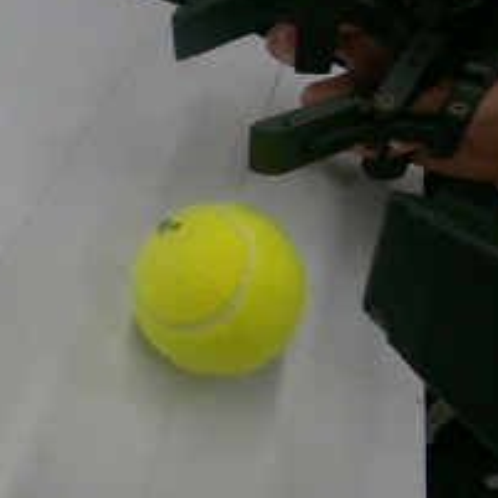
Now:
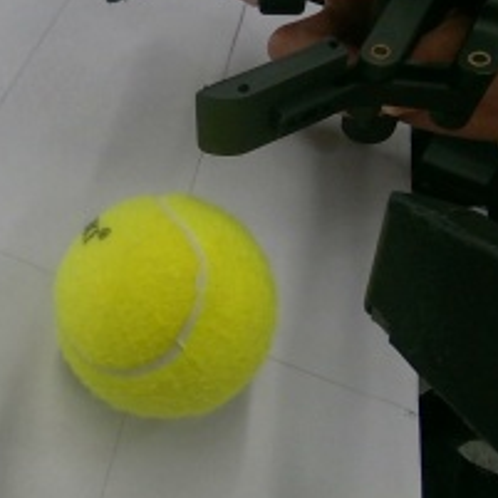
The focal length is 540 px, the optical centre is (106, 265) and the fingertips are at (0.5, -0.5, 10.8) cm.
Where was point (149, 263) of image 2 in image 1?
[212, 246]
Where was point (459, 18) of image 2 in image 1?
[450, 80]
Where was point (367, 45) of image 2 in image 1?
[377, 97]
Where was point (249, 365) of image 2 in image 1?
[283, 329]
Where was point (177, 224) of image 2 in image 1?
[231, 220]
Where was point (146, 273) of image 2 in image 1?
[209, 252]
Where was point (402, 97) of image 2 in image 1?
[404, 134]
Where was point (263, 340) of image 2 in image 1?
[295, 311]
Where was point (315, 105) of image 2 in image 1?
[339, 138]
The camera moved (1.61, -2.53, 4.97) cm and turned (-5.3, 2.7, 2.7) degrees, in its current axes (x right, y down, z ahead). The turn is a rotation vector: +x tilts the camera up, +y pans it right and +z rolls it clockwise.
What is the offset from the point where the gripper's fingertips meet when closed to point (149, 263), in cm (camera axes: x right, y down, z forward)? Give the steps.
Match in image 1: (212, 246)
Lens distortion: small
Corrected for the turn = (212, 246) rotated by (5.3, -2.7, -2.7) degrees = (184, 192)
Shift in y = 192 - 263 = -71 px
Pixels from centre = 192 - 265 = -73 px
Depth = (focal length * move down - pixels from centre * move ahead) / shift = (540 * (-2.53) - (-73) * 4.97) / (-71) = (-1366.2 - (-362.81)) / (-71) = -1003.39 / (-71) = 14.1 cm
Right of the camera = (x - centre x) * depth / focal length = (149 - 106) * 14.1 / 540 = 1.1 cm
Down from the camera = (y - centre y) * depth / focal length = (263 - 265) * 14.1 / 540 = -0.1 cm
Offset = (right, down, depth) - fingertips = (1.1, -0.1, 14.1) - (0.5, -0.5, 10.8) = (0.6, 0.4, 3.3) cm
Is that point where the fingertips would close? no
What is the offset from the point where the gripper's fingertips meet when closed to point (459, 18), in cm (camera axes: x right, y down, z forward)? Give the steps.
Match in image 1: (450, 80)
Lens distortion: small
Corrected for the turn = (450, 80) rotated by (5.3, -2.7, -2.7) degrees = (417, 13)
Shift in x = 417 - 459 = -42 px
Pixels from centre = 417 - 106 = 311 px
Depth = (focal length * move right - pixels from centre * move ahead) / shift = (540 * 1.61 - 311 * 4.97) / (-42) = (869.4 - 1545.67) / (-42) = -676.27 / (-42) = 16.1 cm
Right of the camera = (x - centre x) * depth / focal length = (459 - 106) * 16.1 / 540 = 10.5 cm
Down from the camera = (y - centre y) * depth / focal length = (18 - 265) * 16.1 / 540 = -7.4 cm
Offset = (right, down, depth) - fingertips = (10.5, -7.4, 16.1) - (0.5, -0.5, 10.8) = (10.0, -6.9, 5.3) cm
Is that point where the fingertips would close? no
